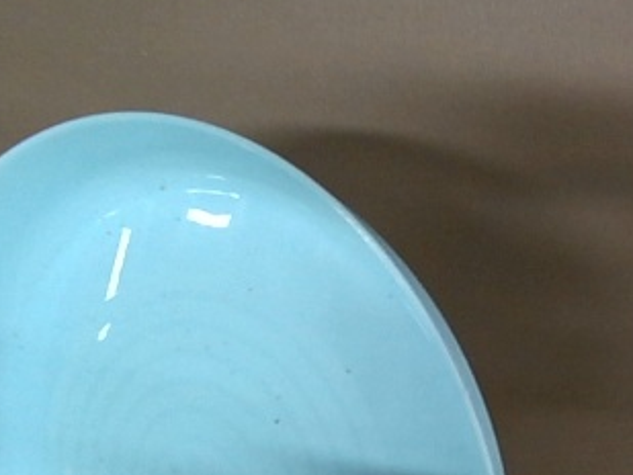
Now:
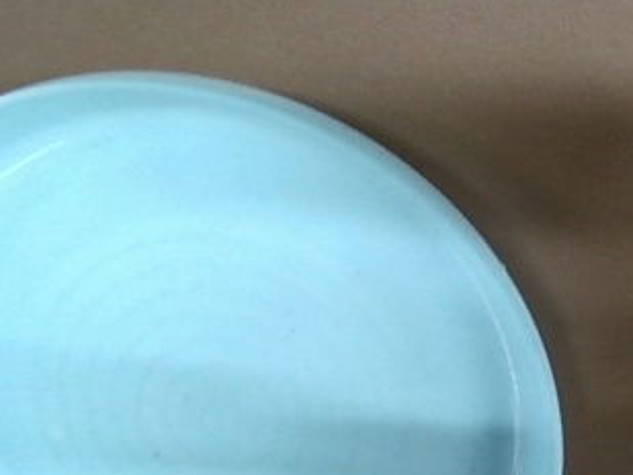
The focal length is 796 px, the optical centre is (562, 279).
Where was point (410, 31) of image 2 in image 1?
[479, 211]
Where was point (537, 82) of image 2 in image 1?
[565, 243]
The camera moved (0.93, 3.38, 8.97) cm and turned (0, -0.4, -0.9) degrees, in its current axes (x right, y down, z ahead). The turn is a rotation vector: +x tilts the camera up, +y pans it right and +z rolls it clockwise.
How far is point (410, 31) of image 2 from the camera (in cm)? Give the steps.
Same point in image 1: (479, 211)
Lens distortion: small
Without the rotation = (479, 211) rotated by (0, 0.4, 0.9) degrees = (486, 210)
Parallax in y = 210 - 31 = 179 px
Pixels from centre = 210 - 279 = -69 px
Depth = (focal length * move down - pixels from centre * move ahead) / parallax = (796 * 3.38 - (-69) * 8.97) / 179 = (2690.48 - (-618.93)) / 179 = 3309.41 / 179 = 18.5 cm
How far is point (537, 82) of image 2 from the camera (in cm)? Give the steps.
Same point in image 1: (565, 243)
Lens distortion: small
Without the rotation = (565, 243) rotated by (0, 0.4, 0.9) degrees = (571, 243)
Parallax in y = 243 - 82 = 161 px
Pixels from centre = 243 - 279 = -36 px
Depth = (focal length * move down - pixels from centre * move ahead) / parallax = (796 * 3.38 - (-36) * 8.97) / 161 = (2690.48 - (-322.92)) / 161 = 3013.4 / 161 = 18.7 cm
